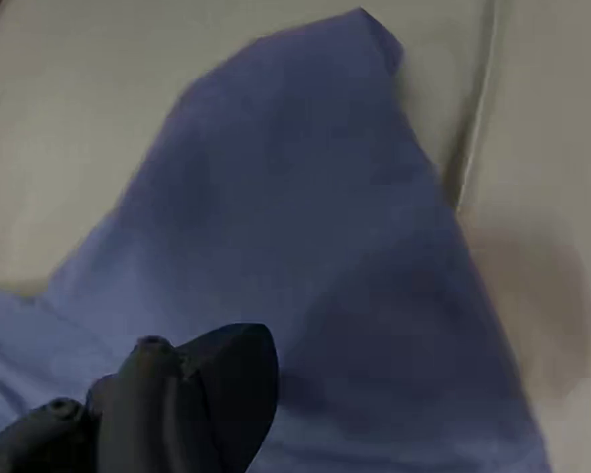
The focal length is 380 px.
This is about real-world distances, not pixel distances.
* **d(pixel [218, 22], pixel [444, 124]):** 161mm
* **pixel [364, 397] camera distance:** 118mm
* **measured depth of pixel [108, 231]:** 183mm
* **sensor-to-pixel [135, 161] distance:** 198mm
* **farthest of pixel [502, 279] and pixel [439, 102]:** Pixel [439, 102]
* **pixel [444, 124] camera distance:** 134mm
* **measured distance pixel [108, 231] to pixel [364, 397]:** 140mm
